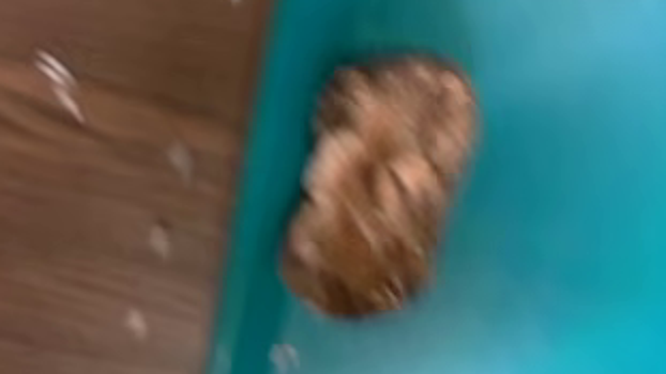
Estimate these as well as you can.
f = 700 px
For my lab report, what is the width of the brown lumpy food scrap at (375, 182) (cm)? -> To grasp the brown lumpy food scrap at (375, 182), the gripper must open about 3.4 cm.
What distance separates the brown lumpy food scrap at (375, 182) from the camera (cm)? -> From the lens, the brown lumpy food scrap at (375, 182) is about 15.8 cm away.
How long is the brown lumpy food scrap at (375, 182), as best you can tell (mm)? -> A ruler laid along the brown lumpy food scrap at (375, 182) would read about 65 mm.
